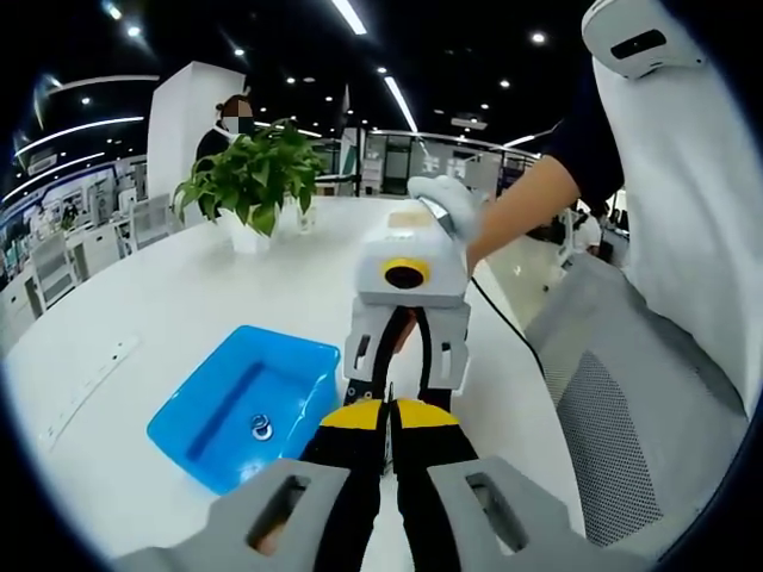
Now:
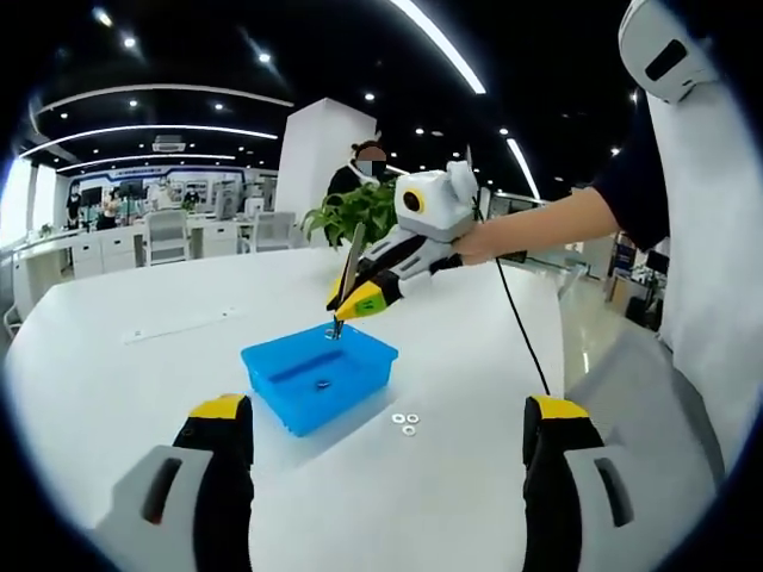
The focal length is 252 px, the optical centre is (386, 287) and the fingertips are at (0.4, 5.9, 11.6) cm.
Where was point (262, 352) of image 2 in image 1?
[172, 413]
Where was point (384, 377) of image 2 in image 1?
[333, 388]
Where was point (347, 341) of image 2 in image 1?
[264, 347]
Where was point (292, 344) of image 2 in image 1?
[204, 380]
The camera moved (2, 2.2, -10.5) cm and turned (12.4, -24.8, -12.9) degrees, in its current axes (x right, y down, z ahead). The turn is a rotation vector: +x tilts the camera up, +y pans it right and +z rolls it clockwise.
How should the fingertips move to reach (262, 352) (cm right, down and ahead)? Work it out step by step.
Same point in image 1: (172, 413)
Lens distortion: too large to triangulate
Estimated depth ~ 28.2 cm
Right of the camera ~ -15.5 cm
Down from the camera ~ 8.2 cm
From the fingertips = (right, down, depth) - fingertips = (-15.5, 8.2, 28.2) - (0.4, 5.9, 11.6) = (-15.9, 2.3, 16.6) cm
Between the fingers? no
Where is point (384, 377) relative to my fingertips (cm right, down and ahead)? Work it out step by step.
Same point in image 1: (333, 388)
Lens distortion: small
Corrected for the turn = (333, 388) rotated by (-12.4, 24.8, 12.9) degrees = (413, 452)
Shift in y = 452 - 377 = 75 px
Pixels from centre = 452 - 287 = 165 px
Depth = (focal length * move down - pixels from centre * move ahead) / shift = (252 * 2.2 - 165 * (-10.5)) / 75 = (554.4 - (-1732.5)) / 75 = 2286.9 / 75 = 30.5 cm
Right of the camera ~ -0.3 cm
Down from the camera ~ 11.4 cm
From the fingertips = (right, down, depth) - fingertips = (-0.3, 11.4, 30.5) - (0.4, 5.9, 11.6) = (-0.7, 5.5, 18.9) cm
Between the fingers? no
